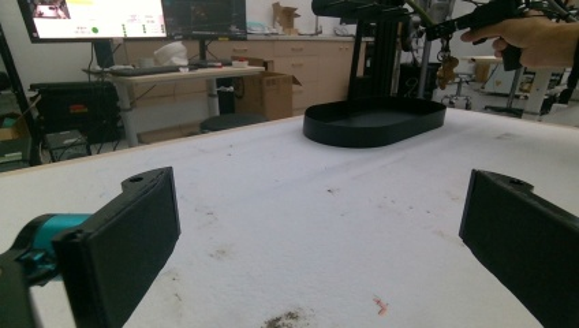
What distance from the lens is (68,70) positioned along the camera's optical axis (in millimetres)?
2445

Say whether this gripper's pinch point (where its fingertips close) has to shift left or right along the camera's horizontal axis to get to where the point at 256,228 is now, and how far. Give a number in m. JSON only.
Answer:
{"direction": "left", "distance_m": 0.035}

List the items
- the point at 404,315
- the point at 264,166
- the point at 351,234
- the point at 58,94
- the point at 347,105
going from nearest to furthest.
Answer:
the point at 404,315
the point at 351,234
the point at 264,166
the point at 347,105
the point at 58,94

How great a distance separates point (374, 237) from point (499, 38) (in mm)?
422

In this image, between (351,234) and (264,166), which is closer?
(351,234)

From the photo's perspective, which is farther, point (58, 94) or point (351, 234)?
point (58, 94)

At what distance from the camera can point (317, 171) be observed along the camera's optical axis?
33.5cm

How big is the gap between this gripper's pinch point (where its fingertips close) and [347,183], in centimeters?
19.8

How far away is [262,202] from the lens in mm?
263

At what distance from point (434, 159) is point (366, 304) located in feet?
0.90

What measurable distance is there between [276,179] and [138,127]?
173.3 centimetres

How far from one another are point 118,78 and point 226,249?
1460 mm

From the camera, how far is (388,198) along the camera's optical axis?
271 millimetres

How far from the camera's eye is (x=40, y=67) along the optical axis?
2352 millimetres

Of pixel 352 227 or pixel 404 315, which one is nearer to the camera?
pixel 404 315

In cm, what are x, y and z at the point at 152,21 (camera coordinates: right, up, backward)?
(-72.9, 76.2, -157.4)

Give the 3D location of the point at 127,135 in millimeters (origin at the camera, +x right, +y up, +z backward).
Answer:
(-915, 155, -1678)

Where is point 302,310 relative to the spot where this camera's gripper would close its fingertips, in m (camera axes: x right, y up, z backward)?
(-0.003, -0.069, -0.038)

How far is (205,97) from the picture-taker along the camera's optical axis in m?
2.08

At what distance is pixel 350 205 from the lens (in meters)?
0.26

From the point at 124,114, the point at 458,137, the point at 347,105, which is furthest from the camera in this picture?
the point at 124,114

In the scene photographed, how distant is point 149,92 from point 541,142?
1.88m

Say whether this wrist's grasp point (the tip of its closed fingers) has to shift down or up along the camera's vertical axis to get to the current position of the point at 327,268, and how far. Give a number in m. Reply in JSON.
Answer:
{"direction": "down", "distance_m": 0.058}

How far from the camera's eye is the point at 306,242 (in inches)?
8.12

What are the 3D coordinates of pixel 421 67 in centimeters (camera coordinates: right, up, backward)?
(164.4, 118.1, -363.5)

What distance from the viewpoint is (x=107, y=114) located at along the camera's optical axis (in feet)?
7.25

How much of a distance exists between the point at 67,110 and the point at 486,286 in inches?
104.69
